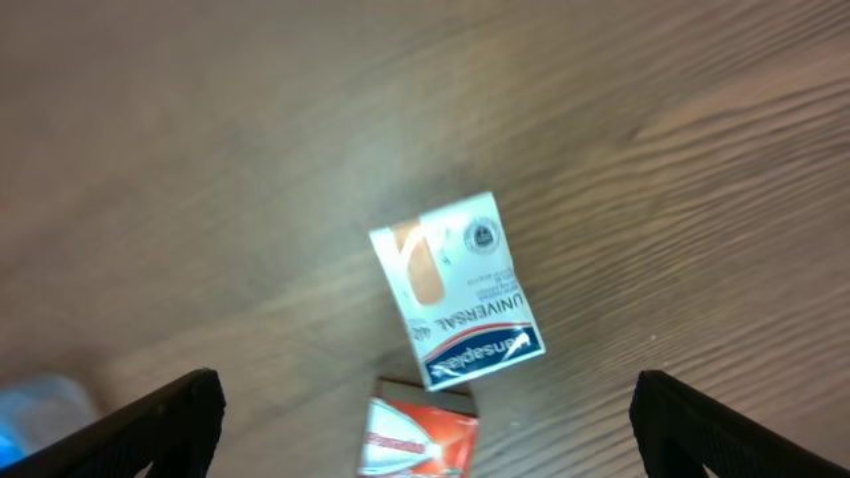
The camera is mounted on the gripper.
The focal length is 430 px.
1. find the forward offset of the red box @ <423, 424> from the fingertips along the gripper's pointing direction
13.2 cm.
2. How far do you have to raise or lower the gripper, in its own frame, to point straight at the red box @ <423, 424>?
15.5 cm down.
